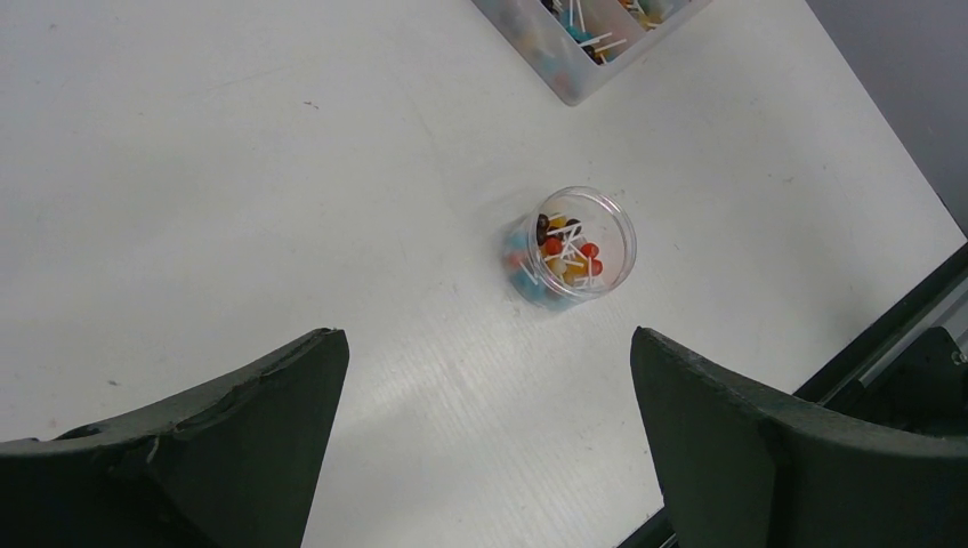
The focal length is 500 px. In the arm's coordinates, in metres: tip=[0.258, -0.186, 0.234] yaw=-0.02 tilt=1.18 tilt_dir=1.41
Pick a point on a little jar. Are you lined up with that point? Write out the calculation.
Little jar: at (570, 242)
Spot straight below the gripper: (388, 387)
Gap right in the image ≈ 0.136 m
Gap up in the image ≈ 0.117 m
Image right, in the arm's axes = (cos(yaw), sin(yaw)) = (cos(-0.02), sin(-0.02)) = (1.000, -0.020)
Image up, in the arm's axes = (-sin(yaw), cos(yaw)) = (0.020, 1.000)
Move = gap right · image right + gap up · image up = 0.136 · (1.000, -0.020) + 0.117 · (0.020, 1.000) = (0.138, 0.114) m
Goal = tip + move = (0.258, -0.186) + (0.138, 0.114) = (0.396, -0.072) m
Length of the move = √(0.138² + 0.114²) = 0.179 m
Lined up (within 0.02 m)? 0.179 ≥ 0.02, so no
